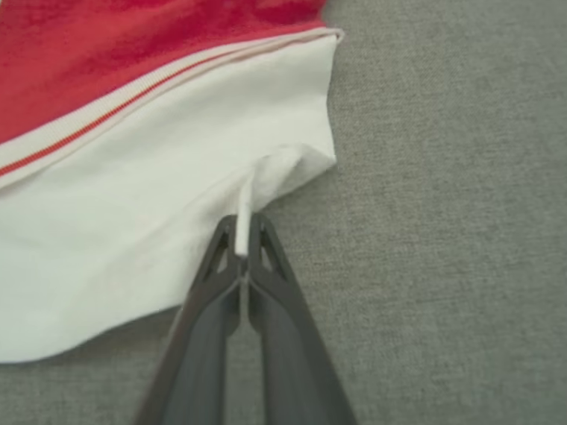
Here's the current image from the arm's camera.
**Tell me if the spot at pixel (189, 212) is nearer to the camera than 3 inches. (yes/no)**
no

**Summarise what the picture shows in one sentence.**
A dark gripper is pinching the edge of a red and white piece of fabric on a grey surface.

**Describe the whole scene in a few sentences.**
A red and white piece of fabric lies across a plain grey woven surface, with a thin red stripe running through a white band. Dark gripper fingers reach in from the bottom of the view and hold a bit of the white fabric at its edge. The right side of the view is empty grey cloth.

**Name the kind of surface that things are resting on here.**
A grey fabric surface

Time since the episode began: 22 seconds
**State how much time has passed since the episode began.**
22 seconds have passed since the episode began.

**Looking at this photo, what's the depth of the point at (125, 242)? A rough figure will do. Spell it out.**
five inches

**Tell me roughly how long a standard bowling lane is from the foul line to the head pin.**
It is about 18.3 metres, or 60 feet, from the foul line to the head pin.

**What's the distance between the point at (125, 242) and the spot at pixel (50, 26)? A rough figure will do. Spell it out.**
five inches

